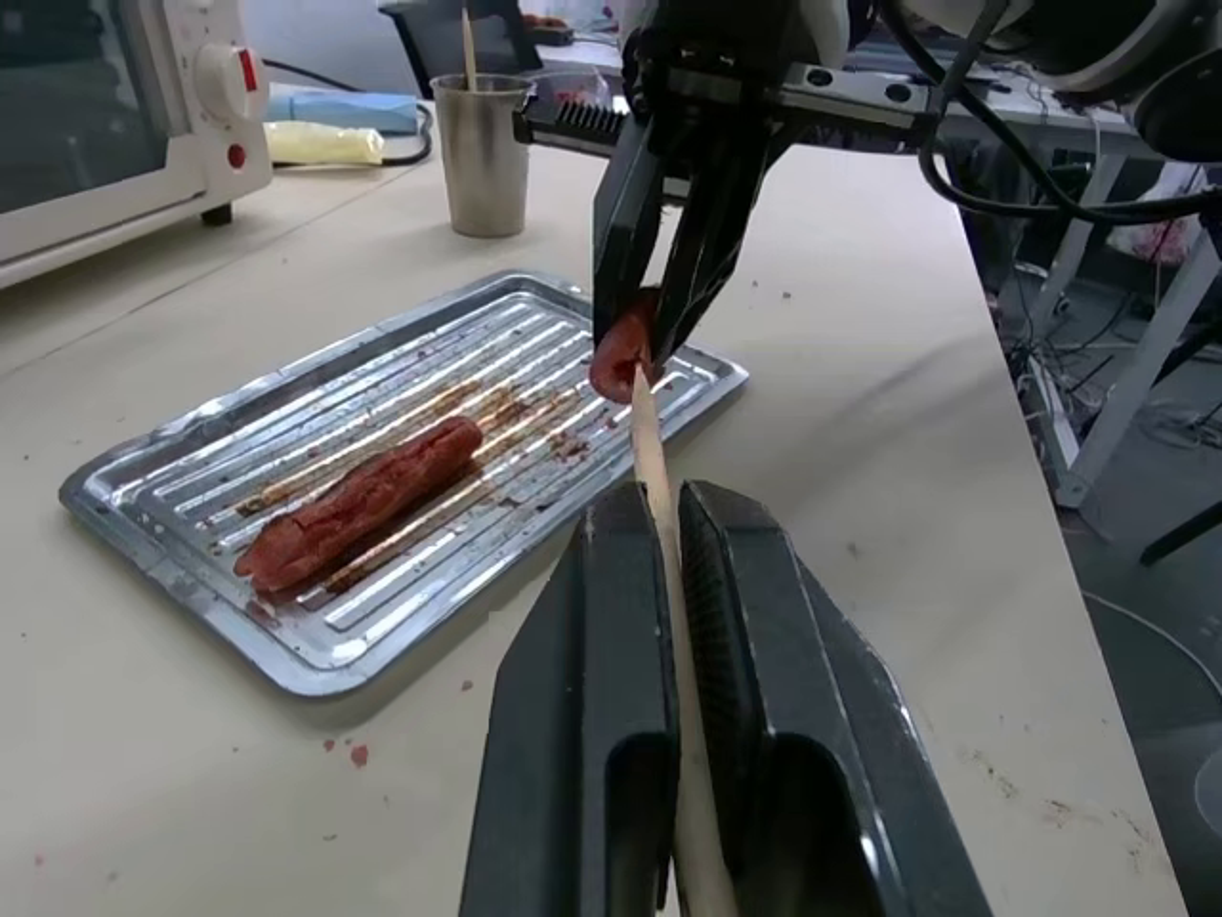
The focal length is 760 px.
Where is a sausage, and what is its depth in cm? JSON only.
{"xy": [298, 543], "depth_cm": 21.2}
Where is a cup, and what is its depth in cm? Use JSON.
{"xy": [485, 161], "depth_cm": 45.2}
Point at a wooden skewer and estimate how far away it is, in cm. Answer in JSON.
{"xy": [707, 889], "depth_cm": 6.3}
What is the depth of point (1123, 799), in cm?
17.3
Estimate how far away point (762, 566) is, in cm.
7.4
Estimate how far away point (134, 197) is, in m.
0.382
